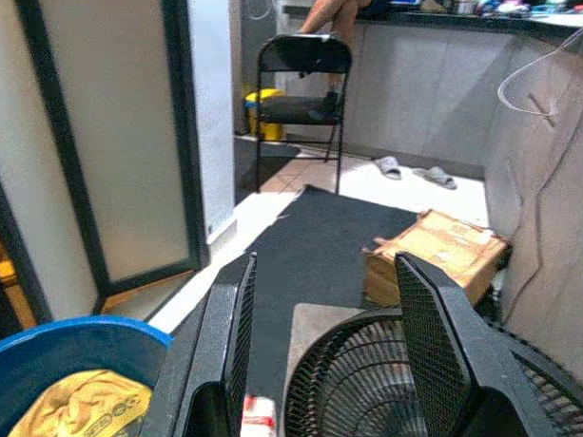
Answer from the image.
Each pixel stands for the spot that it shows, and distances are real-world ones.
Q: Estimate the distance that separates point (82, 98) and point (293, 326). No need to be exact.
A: Somewhere around 84 cm.
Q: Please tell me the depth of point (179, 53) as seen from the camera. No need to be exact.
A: 101 cm, roughly.
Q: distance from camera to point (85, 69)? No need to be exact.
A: Maybe 91 cm.
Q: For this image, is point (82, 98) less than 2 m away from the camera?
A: yes
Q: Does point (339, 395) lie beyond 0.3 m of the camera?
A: yes
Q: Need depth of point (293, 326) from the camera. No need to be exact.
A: The camera is 116 cm from point (293, 326).
